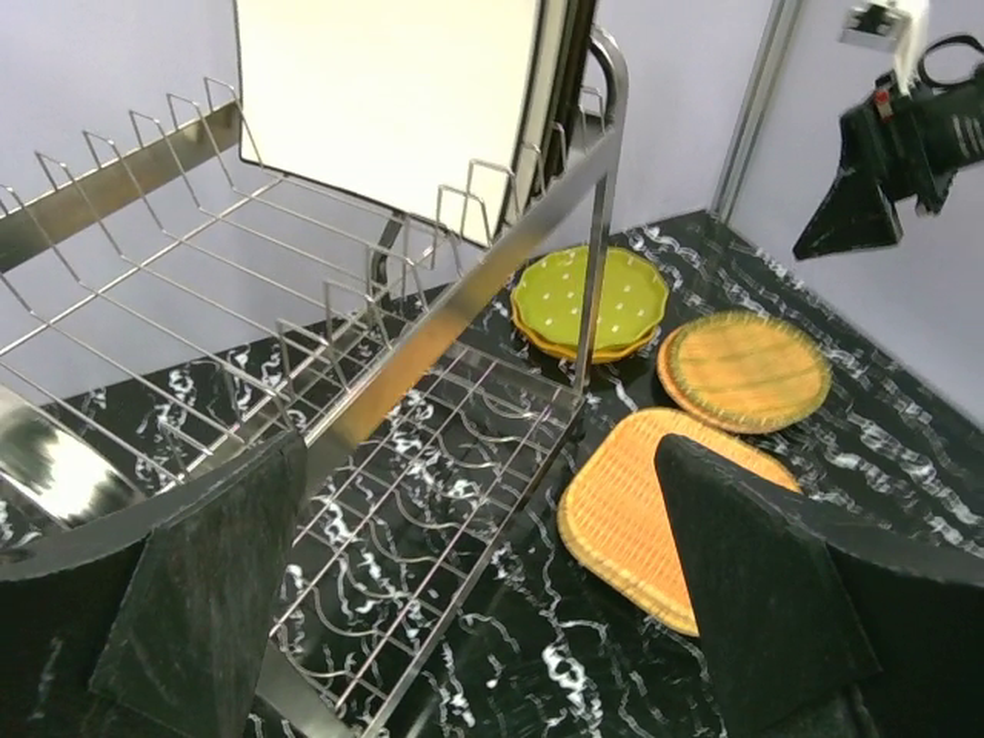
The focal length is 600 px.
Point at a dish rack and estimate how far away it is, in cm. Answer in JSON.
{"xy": [432, 438], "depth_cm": 67.7}
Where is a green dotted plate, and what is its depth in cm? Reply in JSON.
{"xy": [548, 295], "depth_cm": 80.3}
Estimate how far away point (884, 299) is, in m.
0.76
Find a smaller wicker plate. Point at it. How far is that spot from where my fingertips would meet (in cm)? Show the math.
Where the fingertips would meet: at (486, 452), depth ≈ 14.9 cm
Smaller wicker plate: at (743, 369), depth ≈ 71.7 cm
Ahead = object depth − fingertip depth = 71.7 − 14.9 = 56.8 cm
Right of the fingertips ≈ 30.1 cm
Down from the fingertips ≈ -2.5 cm
Distance = √(ahead² + right² + down²) = √(56.8² + 30.1² + (-2.5)²) = 64.3 cm
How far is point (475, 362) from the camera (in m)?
0.76
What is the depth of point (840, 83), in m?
0.74
